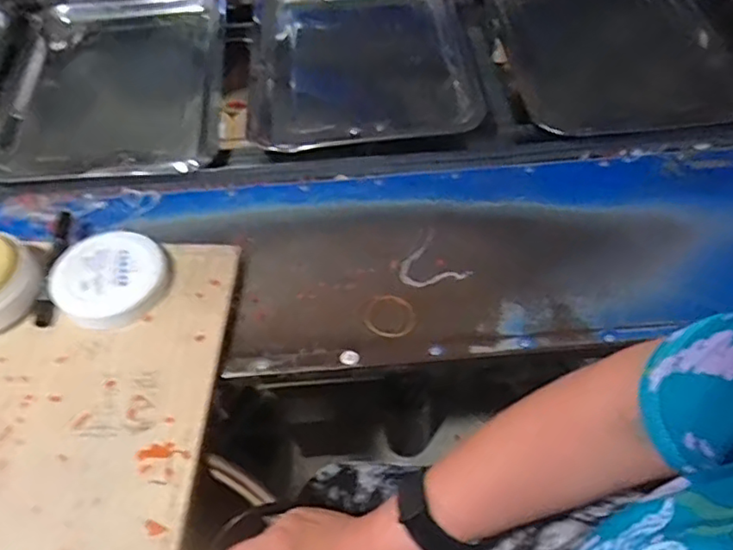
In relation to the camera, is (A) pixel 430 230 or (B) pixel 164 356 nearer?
(B) pixel 164 356

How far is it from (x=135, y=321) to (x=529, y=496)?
0.382 m

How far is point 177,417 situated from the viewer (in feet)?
1.667

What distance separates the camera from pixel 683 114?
2.591ft

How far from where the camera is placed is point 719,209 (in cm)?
65.6

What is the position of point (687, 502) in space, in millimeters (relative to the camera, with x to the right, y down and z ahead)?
(141, 100, 265)

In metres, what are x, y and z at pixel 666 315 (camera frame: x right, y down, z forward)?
(0.281, 0.038, 0.572)

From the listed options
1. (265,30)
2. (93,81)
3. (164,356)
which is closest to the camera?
(164,356)

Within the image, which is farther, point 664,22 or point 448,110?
point 664,22

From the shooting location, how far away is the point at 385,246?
64.7 centimetres

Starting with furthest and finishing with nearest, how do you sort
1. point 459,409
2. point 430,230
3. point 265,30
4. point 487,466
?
point 459,409 → point 265,30 → point 430,230 → point 487,466

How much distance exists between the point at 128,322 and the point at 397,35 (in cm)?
50.8

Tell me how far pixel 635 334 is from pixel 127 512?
0.459 m

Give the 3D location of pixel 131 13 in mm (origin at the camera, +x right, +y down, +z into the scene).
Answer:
(-338, -376, 890)

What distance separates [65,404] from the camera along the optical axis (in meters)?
0.513

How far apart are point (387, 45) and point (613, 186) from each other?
0.342 metres

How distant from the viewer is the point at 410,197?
692 millimetres

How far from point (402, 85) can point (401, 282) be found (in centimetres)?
27.0

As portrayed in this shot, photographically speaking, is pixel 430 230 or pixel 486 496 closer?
pixel 486 496

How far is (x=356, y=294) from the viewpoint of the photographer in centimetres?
61.0

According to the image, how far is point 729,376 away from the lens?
276 millimetres

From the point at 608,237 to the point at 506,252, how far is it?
114 mm

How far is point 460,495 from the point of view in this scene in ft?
1.256
